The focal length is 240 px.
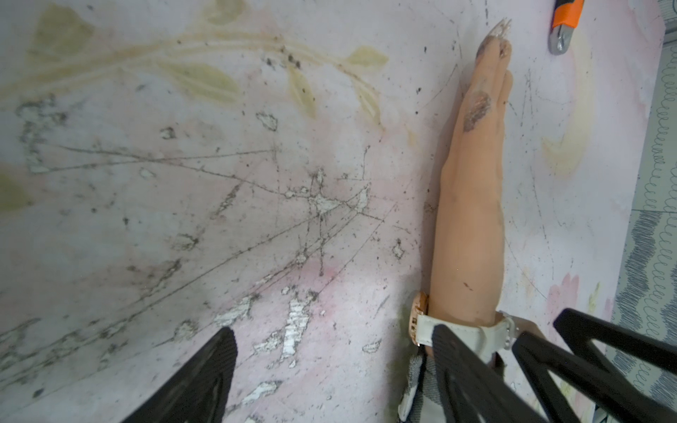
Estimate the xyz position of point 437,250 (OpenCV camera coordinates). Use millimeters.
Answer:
(70, 28, 159)

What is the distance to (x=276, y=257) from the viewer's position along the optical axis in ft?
0.401

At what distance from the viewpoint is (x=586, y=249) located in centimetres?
34.3

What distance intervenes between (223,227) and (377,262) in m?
0.095

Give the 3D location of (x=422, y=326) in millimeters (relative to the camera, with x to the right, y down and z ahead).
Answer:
(56, 71, 150)

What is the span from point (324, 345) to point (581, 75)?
15.80 inches

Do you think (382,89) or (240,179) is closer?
(240,179)

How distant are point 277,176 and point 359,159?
0.165 ft

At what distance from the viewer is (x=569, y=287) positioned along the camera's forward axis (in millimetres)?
324

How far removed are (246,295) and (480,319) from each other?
0.139 meters

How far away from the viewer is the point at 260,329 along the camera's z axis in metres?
0.121

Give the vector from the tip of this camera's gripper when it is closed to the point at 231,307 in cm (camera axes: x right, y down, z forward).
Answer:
(-4.9, -0.5, 1.8)

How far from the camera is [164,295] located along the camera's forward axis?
100 millimetres

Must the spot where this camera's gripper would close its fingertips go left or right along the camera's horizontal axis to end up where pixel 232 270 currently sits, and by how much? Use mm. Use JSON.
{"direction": "left", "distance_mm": 48}

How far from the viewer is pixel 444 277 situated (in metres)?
0.153

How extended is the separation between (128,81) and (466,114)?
17.5 centimetres

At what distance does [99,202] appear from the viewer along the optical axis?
0.088 meters

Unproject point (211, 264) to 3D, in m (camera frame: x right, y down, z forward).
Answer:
(-0.055, 0.025, 0.108)

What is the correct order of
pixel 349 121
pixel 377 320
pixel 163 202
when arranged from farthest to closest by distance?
pixel 377 320 > pixel 349 121 > pixel 163 202

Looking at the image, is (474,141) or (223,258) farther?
(474,141)

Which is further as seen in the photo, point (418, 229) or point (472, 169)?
point (418, 229)

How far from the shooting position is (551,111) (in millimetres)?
252

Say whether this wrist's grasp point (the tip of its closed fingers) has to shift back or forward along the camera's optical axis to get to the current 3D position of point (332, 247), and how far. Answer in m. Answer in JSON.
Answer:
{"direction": "forward", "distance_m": 0.042}

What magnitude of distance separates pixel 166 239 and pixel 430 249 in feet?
0.538

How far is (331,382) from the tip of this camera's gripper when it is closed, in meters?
0.072

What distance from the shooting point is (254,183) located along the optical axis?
11.4cm

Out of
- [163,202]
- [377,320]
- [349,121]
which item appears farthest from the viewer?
[377,320]
